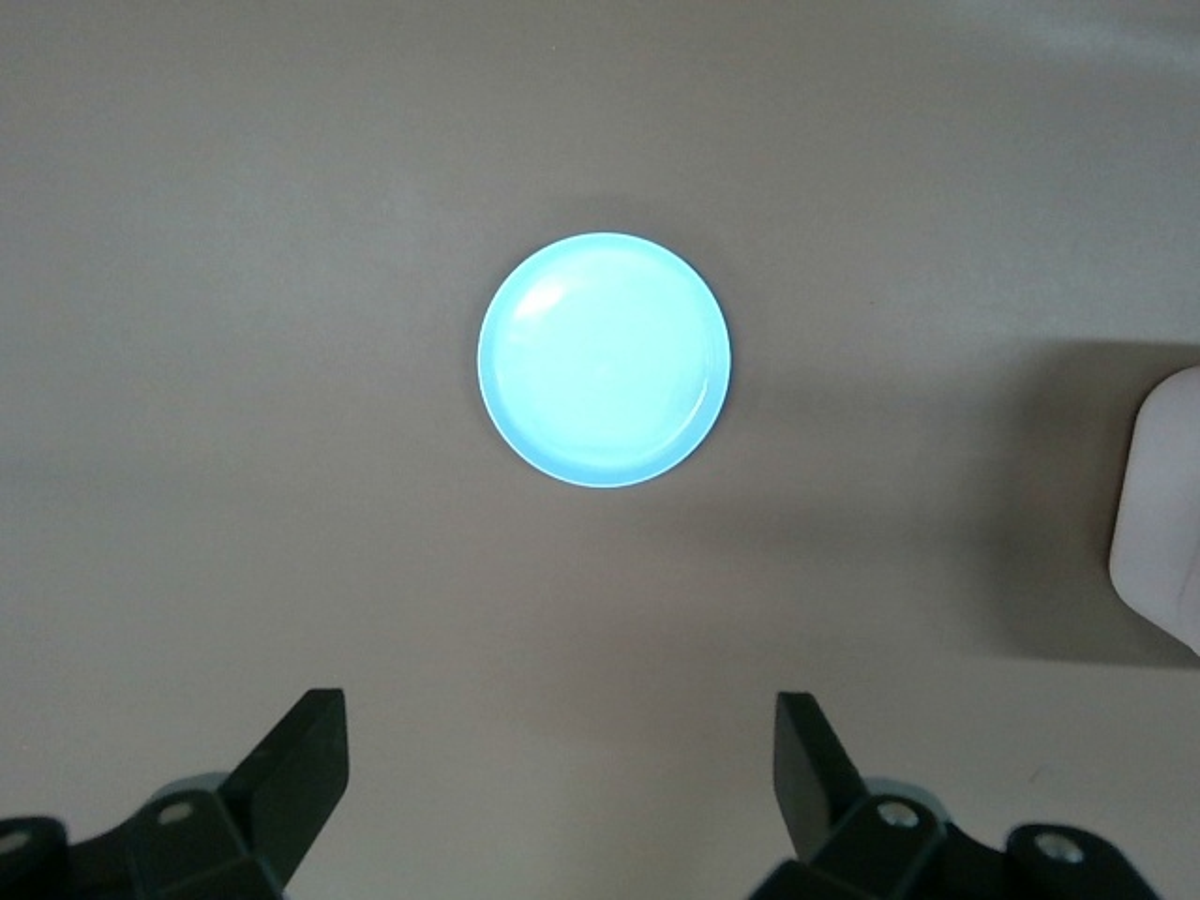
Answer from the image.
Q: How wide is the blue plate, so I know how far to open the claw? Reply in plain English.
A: Best guess: 18.5 cm.
